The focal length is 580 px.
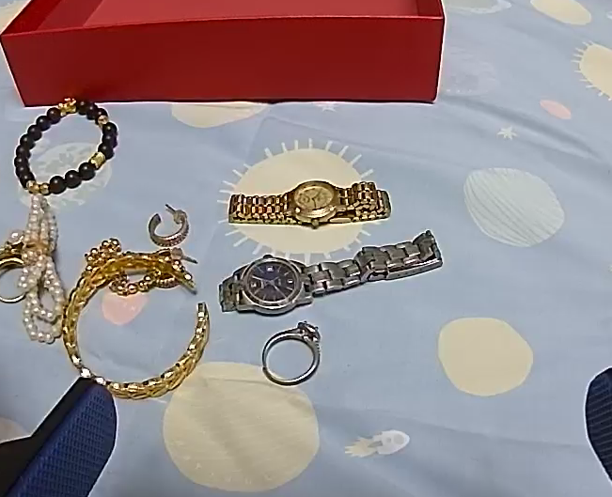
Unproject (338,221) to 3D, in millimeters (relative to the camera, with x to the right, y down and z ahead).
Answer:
(14, -11, 243)

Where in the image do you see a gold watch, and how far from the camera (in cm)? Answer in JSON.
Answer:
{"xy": [310, 202], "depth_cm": 24.5}

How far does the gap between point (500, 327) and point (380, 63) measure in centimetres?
14.3

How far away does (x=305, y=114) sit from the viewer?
0.288 metres

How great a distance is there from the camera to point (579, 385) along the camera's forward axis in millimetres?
187

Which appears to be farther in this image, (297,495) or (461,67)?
(461,67)

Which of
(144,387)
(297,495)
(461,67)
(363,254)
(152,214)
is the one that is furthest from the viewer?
(461,67)

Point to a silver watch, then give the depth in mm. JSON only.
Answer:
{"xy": [327, 279], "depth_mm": 220}

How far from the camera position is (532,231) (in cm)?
23.5

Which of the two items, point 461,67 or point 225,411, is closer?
point 225,411

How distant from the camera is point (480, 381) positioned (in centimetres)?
19.2

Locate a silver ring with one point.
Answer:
(291, 354)

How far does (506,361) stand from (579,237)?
74 millimetres

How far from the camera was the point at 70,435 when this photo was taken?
3.59 inches

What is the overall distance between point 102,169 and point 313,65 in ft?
0.380

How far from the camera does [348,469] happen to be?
6.84 inches

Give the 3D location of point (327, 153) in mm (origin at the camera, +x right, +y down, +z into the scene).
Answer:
(10, -44, 268)

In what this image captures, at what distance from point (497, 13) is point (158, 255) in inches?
11.11

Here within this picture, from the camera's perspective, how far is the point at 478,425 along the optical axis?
18.1 cm

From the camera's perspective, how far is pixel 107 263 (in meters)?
0.221
